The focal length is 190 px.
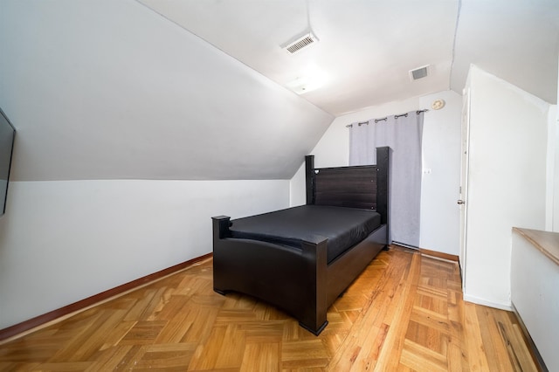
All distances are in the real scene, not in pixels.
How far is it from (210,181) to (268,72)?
1.64 metres

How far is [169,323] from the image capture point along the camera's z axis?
1.47m

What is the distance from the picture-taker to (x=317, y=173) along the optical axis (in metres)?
3.67

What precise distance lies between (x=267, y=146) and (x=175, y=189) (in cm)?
141

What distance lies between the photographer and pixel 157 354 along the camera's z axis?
1205mm

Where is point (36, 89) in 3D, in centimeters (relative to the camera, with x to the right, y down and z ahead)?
(-148, -59, 116)

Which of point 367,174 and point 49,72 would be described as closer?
point 49,72

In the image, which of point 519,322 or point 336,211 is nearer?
point 519,322

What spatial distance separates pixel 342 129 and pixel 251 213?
7.44ft

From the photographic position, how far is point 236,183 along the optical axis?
3168mm

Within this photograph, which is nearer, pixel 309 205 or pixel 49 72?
pixel 49 72

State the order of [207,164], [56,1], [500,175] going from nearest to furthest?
[56,1] < [500,175] < [207,164]

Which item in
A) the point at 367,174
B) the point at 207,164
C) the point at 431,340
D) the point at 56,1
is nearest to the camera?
the point at 56,1

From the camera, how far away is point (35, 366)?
1130 mm

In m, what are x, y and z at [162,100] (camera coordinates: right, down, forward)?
(-1.01, -0.73, 1.65)

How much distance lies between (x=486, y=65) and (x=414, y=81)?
83cm

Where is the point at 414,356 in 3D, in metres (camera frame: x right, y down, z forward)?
(0.82, 1.04, 1.16)

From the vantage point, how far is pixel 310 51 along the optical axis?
173cm

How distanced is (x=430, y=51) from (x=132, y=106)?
2665 millimetres

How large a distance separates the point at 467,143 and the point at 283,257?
6.45ft

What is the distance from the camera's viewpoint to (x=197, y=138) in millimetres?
2145

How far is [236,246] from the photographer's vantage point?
5.62ft

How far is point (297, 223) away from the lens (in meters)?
2.04
